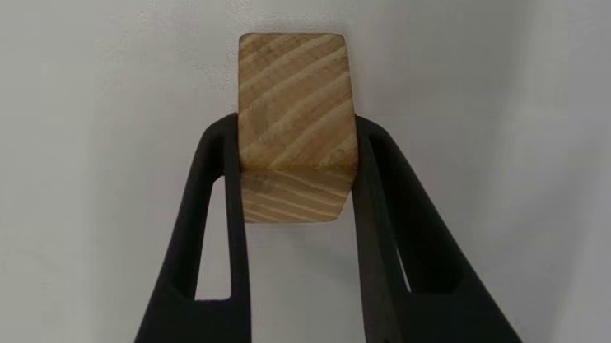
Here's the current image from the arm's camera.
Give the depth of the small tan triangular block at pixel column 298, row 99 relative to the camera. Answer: roughly 11.6 cm
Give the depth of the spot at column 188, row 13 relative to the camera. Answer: roughly 13.5 cm
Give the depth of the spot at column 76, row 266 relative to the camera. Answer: roughly 16.3 cm
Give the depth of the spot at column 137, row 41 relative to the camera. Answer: roughly 13.8 cm
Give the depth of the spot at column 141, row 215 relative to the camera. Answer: roughly 15.6 cm
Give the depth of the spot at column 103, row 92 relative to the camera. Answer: roughly 14.3 cm
